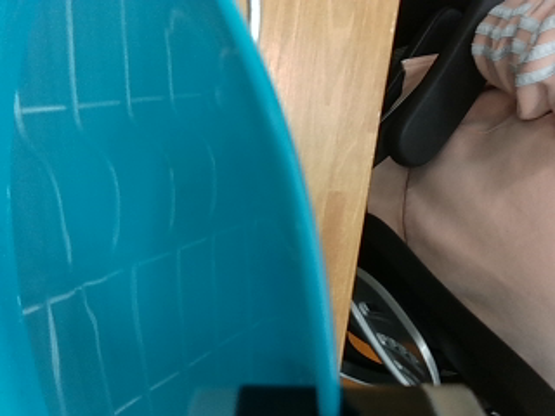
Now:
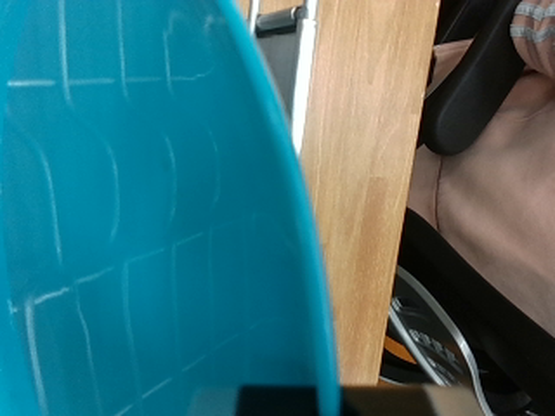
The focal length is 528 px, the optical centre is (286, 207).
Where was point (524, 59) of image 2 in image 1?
[484, 76]
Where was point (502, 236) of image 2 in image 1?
[462, 245]
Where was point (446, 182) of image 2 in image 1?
[413, 192]
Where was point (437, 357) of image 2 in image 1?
[403, 360]
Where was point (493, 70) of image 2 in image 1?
[455, 86]
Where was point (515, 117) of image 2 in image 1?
[478, 129]
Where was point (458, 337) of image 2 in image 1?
[419, 340]
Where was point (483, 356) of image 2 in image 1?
[443, 359]
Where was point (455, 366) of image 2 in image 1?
[417, 368]
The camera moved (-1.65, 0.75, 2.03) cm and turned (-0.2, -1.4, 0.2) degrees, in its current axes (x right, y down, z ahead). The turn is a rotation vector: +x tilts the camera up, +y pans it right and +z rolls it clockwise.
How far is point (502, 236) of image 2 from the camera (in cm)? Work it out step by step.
Match in image 1: (462, 245)
Lens distortion: small
Without the rotation = (462, 245) rotated by (0.2, 1.4, -0.2) degrees = (477, 243)
Parallax in x = 477 - 502 = -25 px
Pixels from centre = 477 - 286 = 191 px
Depth = (focal length * move right - pixels from centre * move ahead) / parallax = (528 * (-1.65) - 191 * 2.03) / (-25) = (-871.2 - 387.73) / (-25) = -1258.93 / (-25) = 50.4 cm
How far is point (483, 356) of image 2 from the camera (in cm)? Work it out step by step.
Match in image 1: (443, 359)
Lens distortion: small
Without the rotation = (443, 359) rotated by (0.2, 1.4, -0.2) degrees = (458, 358)
Parallax in x = 458 - 483 = -25 px
Pixels from centre = 458 - 286 = 172 px
Depth = (focal length * move right - pixels from centre * move ahead) / parallax = (528 * (-1.65) - 172 * 2.03) / (-25) = (-871.2 - 349.16) / (-25) = -1220.36 / (-25) = 48.8 cm
